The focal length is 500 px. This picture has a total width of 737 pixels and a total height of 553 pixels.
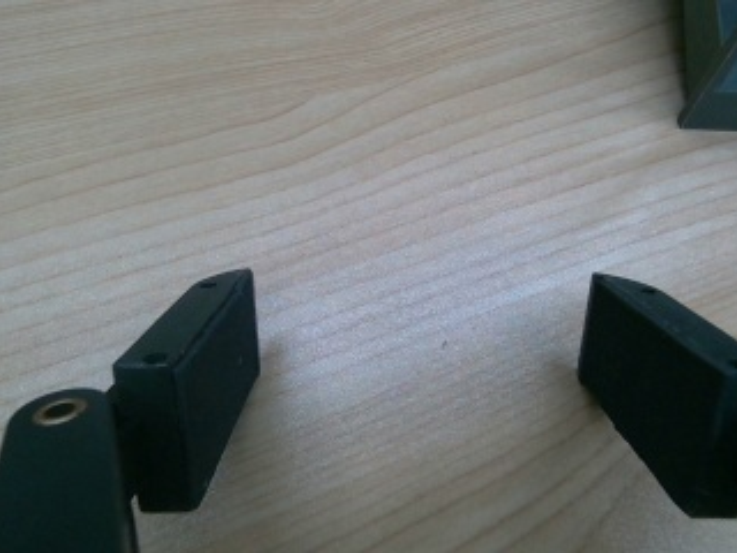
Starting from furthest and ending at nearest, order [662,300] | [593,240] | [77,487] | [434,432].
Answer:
1. [593,240]
2. [434,432]
3. [662,300]
4. [77,487]

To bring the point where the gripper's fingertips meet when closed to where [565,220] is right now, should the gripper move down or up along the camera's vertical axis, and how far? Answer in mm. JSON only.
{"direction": "up", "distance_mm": 22}

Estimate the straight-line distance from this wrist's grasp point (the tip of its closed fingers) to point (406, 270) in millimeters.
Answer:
13

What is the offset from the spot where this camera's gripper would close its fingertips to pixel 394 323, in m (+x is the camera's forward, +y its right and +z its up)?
(0.002, -0.005, -0.003)

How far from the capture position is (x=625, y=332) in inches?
3.05

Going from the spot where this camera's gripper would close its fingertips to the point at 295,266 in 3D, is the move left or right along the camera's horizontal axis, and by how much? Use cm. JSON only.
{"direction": "left", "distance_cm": 2.8}

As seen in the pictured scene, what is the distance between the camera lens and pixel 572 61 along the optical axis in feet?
0.516

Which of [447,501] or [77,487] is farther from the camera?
[447,501]

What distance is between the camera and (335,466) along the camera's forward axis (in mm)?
100

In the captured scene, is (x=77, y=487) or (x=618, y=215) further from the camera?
(x=618, y=215)

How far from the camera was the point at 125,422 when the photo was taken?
6.4 cm

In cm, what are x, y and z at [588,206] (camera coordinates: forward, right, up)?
(13.1, 5.8, 1.9)

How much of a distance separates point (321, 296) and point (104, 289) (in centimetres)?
5.2

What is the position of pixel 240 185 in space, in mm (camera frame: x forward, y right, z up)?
(134, -34, 24)

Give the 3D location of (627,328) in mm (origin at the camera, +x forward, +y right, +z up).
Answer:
(77, 40, -8)

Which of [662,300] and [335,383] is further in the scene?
[335,383]

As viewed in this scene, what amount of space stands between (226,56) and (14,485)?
0.463ft

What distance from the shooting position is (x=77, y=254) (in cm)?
12.4

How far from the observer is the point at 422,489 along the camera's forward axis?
0.322 feet

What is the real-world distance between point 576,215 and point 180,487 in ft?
0.363

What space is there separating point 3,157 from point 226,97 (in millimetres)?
63

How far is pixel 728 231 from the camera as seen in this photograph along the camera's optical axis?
0.417 feet

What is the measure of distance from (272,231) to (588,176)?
86mm

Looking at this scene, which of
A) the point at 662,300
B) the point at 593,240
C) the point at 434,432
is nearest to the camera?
the point at 662,300

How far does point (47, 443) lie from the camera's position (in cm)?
5.7

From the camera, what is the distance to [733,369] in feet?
0.195

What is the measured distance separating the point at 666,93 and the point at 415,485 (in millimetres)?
137
